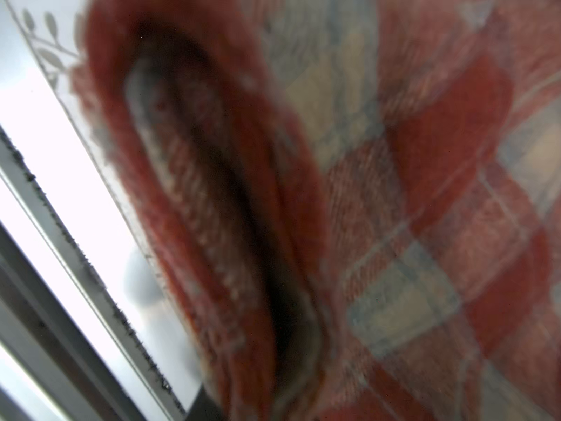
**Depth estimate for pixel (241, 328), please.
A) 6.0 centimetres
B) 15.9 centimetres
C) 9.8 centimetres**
A

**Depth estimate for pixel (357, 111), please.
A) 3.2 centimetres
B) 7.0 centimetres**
B

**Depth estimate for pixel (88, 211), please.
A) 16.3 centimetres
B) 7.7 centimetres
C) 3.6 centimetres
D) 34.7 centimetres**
B

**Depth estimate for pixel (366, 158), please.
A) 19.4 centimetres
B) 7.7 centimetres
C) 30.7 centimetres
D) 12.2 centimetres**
B

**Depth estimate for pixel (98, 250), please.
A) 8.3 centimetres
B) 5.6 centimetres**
A

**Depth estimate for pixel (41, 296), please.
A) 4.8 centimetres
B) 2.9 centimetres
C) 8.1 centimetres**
C

